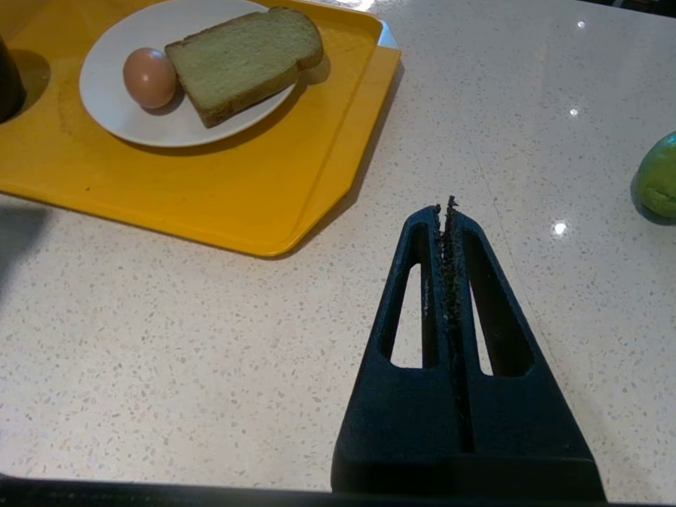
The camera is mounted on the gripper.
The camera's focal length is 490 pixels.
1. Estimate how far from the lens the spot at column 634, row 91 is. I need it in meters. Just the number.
0.455
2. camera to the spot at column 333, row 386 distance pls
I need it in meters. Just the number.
0.343
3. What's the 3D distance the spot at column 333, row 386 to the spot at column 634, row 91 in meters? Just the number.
0.414
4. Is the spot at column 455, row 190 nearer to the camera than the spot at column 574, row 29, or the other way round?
spot at column 455, row 190
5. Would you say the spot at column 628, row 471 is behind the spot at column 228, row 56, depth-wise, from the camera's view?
No
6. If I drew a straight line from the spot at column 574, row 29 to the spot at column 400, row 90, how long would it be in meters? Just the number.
0.218
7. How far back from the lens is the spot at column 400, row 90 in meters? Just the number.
0.474
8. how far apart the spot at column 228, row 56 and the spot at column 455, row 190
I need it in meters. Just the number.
0.247
